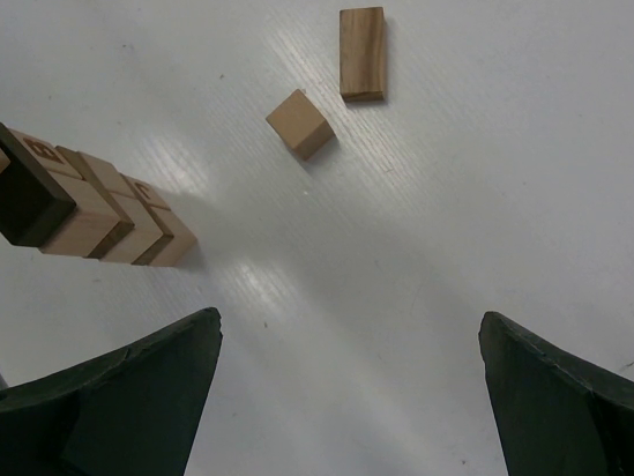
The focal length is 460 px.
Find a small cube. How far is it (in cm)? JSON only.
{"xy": [305, 131], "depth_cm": 29.2}
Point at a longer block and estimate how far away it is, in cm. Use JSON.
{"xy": [362, 24], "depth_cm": 30.5}
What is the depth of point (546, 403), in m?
0.09
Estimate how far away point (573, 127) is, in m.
0.30
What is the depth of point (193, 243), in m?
0.33
